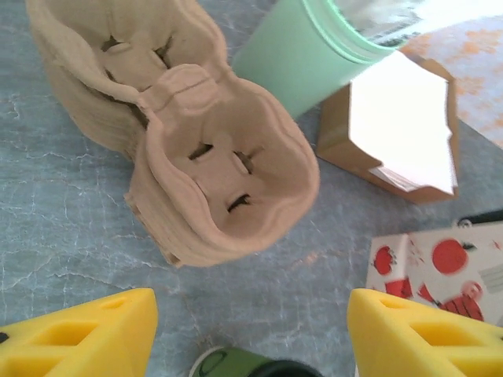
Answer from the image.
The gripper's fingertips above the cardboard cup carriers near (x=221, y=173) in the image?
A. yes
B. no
B
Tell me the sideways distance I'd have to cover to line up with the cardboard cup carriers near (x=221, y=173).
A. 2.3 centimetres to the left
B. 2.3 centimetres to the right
A
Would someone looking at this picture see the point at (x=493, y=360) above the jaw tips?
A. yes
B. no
B
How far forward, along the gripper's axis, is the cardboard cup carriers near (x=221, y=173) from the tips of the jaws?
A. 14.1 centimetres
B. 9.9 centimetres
A
